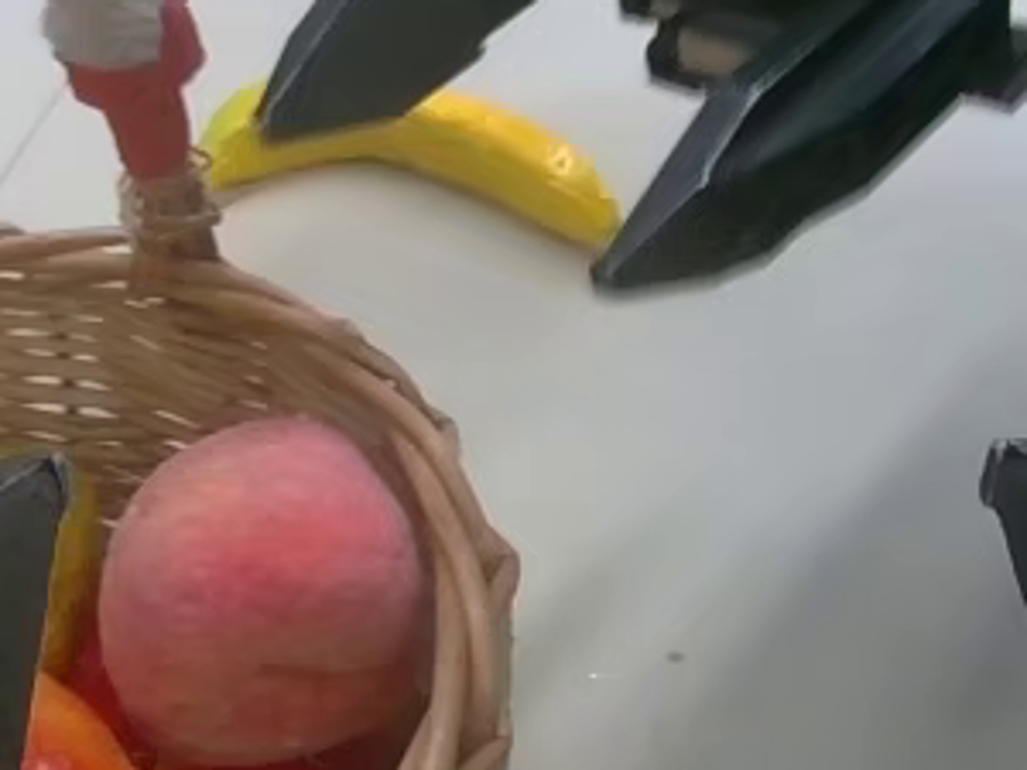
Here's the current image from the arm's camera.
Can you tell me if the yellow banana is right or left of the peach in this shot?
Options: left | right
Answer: right
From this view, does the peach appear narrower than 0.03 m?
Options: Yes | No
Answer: No
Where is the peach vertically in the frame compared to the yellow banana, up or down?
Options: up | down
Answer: down
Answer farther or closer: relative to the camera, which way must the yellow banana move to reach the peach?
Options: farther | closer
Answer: closer
